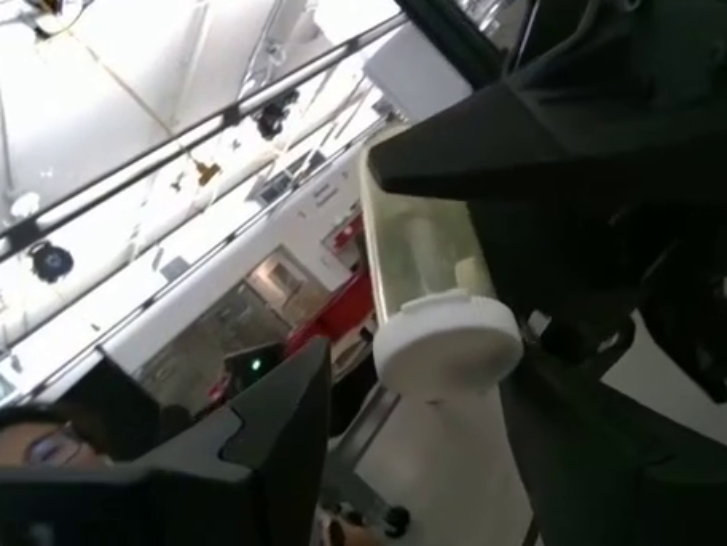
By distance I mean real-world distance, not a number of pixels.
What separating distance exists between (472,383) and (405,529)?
320.8 cm

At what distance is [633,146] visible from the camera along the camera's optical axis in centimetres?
10.3

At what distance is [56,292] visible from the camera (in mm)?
4074

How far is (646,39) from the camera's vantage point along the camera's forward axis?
11.8 cm

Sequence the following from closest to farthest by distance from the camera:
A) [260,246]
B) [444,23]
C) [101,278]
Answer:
[444,23] < [101,278] < [260,246]

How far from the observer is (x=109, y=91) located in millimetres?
3182

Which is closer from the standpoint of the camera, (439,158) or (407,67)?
(439,158)

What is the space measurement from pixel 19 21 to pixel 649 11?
9.939ft

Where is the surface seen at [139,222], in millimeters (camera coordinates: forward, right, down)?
(4432, -1929, -433)

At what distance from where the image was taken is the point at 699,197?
11.4 centimetres

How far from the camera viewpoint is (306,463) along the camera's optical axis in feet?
0.274

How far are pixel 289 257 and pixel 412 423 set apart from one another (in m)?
2.063

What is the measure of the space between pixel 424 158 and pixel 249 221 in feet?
16.955

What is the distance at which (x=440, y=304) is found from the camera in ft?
0.297

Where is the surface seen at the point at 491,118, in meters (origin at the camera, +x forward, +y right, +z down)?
(0.113, 0.028, -0.034)

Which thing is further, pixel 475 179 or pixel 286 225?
pixel 286 225

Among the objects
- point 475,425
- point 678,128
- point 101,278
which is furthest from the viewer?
point 101,278

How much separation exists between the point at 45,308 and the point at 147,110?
1.848 metres

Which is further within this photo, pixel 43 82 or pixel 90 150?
pixel 90 150

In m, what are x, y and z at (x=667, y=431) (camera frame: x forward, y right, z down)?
(0.065, 0.039, 0.020)

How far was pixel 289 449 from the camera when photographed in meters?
0.073

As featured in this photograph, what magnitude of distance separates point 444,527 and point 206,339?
2763 millimetres

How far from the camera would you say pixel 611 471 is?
0.063 m
